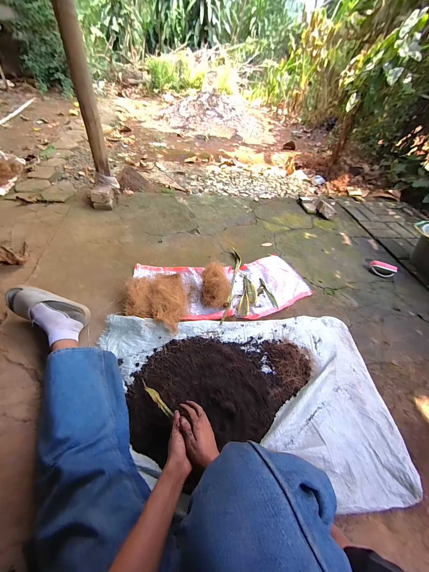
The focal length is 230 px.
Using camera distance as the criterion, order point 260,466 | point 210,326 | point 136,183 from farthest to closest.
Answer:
1. point 136,183
2. point 210,326
3. point 260,466

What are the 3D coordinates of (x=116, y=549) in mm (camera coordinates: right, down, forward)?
(-163, 437, 377)

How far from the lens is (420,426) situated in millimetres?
697

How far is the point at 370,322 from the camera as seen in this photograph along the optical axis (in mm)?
1003

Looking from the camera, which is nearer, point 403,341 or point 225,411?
point 225,411

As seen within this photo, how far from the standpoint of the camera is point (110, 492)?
1.424 feet

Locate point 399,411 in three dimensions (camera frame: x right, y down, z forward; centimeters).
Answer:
(58.8, 39.9, 72.5)

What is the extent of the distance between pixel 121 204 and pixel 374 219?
1874 mm

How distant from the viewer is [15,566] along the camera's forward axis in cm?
43.2

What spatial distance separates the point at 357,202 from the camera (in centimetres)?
197.1

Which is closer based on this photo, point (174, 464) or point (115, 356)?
point (174, 464)

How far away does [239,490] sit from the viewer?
188mm

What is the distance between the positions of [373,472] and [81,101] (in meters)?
1.886

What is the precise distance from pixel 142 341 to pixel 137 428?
0.266 m

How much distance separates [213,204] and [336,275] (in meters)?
0.945

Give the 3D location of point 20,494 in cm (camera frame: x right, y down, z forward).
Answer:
(-42.7, 45.8, 50.1)

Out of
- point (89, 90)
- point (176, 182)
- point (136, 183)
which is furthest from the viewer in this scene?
point (176, 182)

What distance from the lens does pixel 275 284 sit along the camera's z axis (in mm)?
1073

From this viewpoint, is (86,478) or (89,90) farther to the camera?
(89,90)

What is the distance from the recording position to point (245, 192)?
1.893 metres

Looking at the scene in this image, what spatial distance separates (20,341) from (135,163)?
1.934 m

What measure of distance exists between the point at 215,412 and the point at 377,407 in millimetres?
514

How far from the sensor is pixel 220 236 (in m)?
1.327
